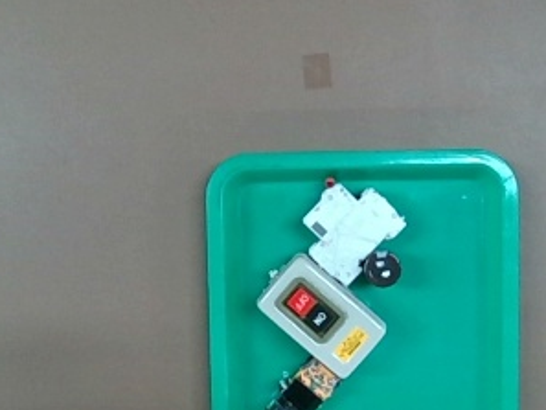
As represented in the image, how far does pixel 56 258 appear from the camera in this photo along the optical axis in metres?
0.637

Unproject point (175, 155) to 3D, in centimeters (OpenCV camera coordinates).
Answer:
(-8.4, -4.2, 63.2)

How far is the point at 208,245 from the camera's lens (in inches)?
23.80

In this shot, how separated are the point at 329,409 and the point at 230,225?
0.186m

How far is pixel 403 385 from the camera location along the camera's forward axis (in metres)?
0.621

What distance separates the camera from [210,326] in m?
0.606

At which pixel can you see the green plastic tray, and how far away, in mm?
(245,357), 622 mm

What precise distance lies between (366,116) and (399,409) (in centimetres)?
26.0

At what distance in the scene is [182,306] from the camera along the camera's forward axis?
2.071 feet

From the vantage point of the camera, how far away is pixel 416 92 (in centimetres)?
62.2

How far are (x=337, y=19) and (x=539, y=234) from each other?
25.8cm

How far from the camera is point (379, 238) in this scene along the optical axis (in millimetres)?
592

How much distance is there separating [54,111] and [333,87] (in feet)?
0.802

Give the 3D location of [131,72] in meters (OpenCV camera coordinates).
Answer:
(-0.122, -0.114, 0.634)

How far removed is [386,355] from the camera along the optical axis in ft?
2.040
